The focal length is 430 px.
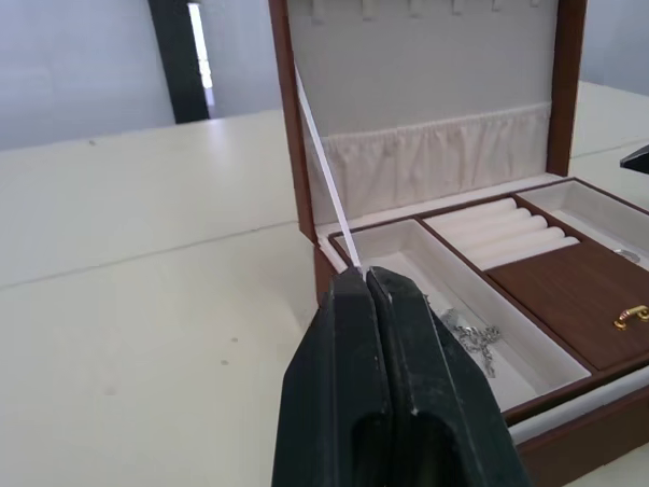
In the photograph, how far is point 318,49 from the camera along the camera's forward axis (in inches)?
10.15

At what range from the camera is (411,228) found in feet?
0.962

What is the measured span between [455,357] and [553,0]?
34.9cm

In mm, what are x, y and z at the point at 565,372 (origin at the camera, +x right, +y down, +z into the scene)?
(107, 57, 186)

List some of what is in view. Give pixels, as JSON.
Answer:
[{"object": "white ribbon stay", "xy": [323, 165]}]

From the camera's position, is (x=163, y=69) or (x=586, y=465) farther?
(x=163, y=69)

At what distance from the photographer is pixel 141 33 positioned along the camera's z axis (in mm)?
749

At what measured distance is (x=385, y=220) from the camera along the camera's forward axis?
30.5 centimetres

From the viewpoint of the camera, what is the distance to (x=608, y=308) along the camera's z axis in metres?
0.210

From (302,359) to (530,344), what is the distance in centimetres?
17.4

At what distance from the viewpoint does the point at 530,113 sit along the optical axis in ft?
1.119

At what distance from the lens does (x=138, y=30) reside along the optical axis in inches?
29.28

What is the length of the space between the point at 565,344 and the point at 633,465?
75 millimetres

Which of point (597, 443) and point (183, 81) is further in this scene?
point (183, 81)

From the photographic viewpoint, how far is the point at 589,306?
8.36 inches

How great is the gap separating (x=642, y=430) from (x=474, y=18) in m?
0.265

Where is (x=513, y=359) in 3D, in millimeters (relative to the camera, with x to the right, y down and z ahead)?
(94, 57, 209)

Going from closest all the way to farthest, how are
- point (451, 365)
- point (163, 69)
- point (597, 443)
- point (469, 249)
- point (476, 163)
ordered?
point (451, 365) < point (597, 443) < point (469, 249) < point (476, 163) < point (163, 69)
